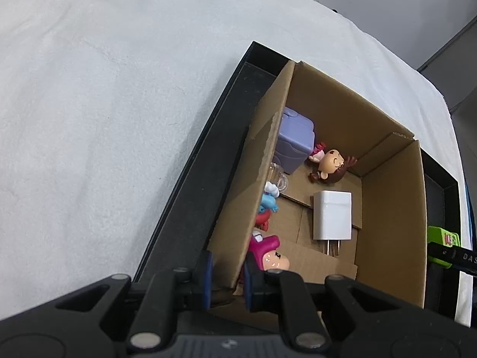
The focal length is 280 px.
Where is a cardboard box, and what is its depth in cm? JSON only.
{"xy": [394, 225], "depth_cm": 22.1}
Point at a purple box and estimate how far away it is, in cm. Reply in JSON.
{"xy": [294, 140], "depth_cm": 23.0}
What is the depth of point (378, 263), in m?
0.222
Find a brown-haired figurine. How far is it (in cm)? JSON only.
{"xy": [332, 163], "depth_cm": 25.5}
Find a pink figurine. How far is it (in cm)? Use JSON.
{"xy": [269, 254], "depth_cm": 19.4}
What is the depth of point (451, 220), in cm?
33.8
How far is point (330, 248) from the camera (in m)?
0.248
